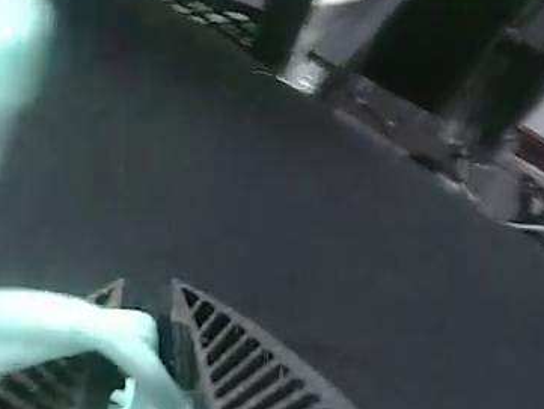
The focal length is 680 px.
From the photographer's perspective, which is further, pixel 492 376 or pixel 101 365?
pixel 492 376

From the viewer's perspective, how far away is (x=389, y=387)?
1.029 ft

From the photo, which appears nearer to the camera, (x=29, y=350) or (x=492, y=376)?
(x=29, y=350)

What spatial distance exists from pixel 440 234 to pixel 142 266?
0.171 m

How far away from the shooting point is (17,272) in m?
0.286

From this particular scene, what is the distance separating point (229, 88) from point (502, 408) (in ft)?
0.736

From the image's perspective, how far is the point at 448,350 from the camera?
337 mm

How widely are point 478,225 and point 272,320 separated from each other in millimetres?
153

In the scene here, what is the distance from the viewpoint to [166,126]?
37.1 cm

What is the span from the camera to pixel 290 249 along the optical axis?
34.4 centimetres

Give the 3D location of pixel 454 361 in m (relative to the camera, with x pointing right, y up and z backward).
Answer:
(0.086, -0.074, -0.335)

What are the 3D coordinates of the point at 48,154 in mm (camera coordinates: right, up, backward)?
(-111, 25, -332)

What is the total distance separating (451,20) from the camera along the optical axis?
1.427 m

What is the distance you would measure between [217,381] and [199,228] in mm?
230

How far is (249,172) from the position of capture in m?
0.369

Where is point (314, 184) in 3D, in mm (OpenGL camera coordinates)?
(23, 11, -380)

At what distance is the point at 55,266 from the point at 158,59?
0.162 meters

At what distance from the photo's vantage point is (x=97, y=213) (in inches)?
12.53

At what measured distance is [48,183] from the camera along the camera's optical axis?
1.053 feet

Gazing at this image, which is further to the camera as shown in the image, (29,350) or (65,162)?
(65,162)
